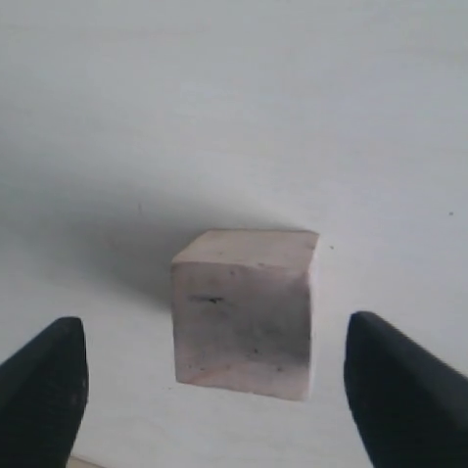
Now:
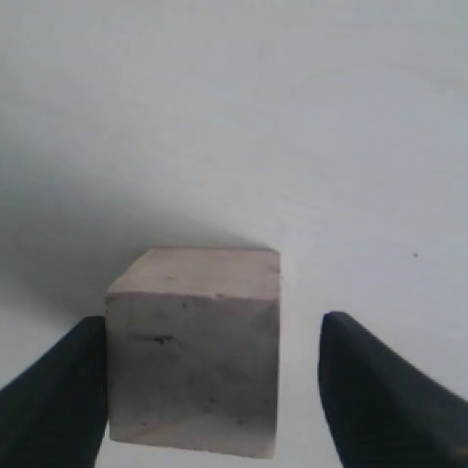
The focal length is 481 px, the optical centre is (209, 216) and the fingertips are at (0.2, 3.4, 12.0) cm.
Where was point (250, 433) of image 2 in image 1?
[287, 379]
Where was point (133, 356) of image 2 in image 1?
[192, 314]
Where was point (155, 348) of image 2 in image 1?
[209, 306]
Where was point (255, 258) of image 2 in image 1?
[294, 238]
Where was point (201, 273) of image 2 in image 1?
[247, 245]
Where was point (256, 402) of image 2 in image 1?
[291, 353]
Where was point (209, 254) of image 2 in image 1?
[257, 234]
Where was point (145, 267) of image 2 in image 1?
[202, 244]
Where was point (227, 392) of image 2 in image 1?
[268, 344]
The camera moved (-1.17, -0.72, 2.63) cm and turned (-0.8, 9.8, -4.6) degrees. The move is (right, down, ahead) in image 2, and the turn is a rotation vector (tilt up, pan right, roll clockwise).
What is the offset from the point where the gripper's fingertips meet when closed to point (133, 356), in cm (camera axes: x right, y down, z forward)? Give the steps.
Match in image 1: (192, 314)
Lens distortion: small
Corrected for the turn = (192, 314) rotated by (0.8, -9.8, 4.6) degrees = (101, 304)
Disparity in y = 304 - 356 = -52 px
Pixels from centre = 304 - 216 = 88 px
Depth = (focal length × move down - pixels from centre × move ahead) / disparity = (481 × (-0.72) - 88 × 2.63) / (-52) = (-346.32 - 231.44) / (-52) = -577.76 / (-52) = 11.1 cm
Right of the camera = (x - centre x) × depth / focal length = (133 - 209) × 11.1 / 481 = -1.8 cm
Down from the camera = (y - centre y) × depth / focal length = (356 - 216) × 11.1 / 481 = 3.2 cm
From the fingertips = (right, down, depth) - fingertips = (-1.8, 3.2, 11.1) - (0.2, 3.4, 12.0) = (-2.0, -0.2, -0.9) cm
If I closed now, would that point be between the fingertips? yes
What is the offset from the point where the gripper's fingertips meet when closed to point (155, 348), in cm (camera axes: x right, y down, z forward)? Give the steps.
Match in image 1: (209, 306)
Lens distortion: small
Corrected for the turn = (209, 306) rotated by (0.8, -9.8, 4.6) degrees = (119, 297)
Disparity in y = 297 - 348 = -51 px
Pixels from centre = 297 - 216 = 81 px
Depth = (focal length × move down - pixels from centre × move ahead) / disparity = (481 × (-0.72) - 81 × 2.63) / (-51) = (-346.32 - 213.03) / (-51) = -559.35 / (-51) = 11.0 cm
Right of the camera = (x - centre x) × depth / focal length = (155 - 209) × 11.0 / 481 = -1.2 cm
Down from the camera = (y - centre y) × depth / focal length = (348 - 216) × 11.0 / 481 = 3.0 cm
From the fingertips = (right, down, depth) - fingertips = (-1.2, 3.0, 11.0) - (0.2, 3.4, 12.0) = (-1.4, -0.4, -1.0) cm
If I closed now, would that point be between the fingertips? yes
